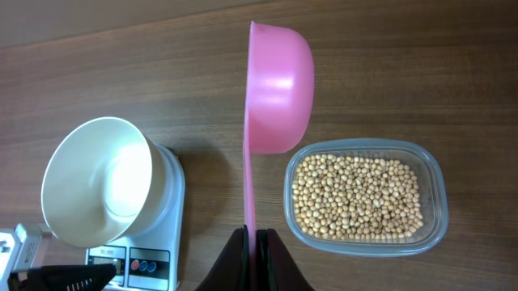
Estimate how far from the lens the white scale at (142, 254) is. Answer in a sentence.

The white scale at (142, 254) lies at roughly 0.372 meters from the camera.

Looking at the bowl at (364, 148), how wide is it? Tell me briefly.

The bowl at (364, 148) is roughly 0.159 meters across.

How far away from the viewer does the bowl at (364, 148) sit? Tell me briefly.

The scene depth at the bowl at (364, 148) is 0.290 meters.

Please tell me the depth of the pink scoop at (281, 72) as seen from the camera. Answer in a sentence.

Looking through the camera, the pink scoop at (281, 72) is about 0.114 meters away.

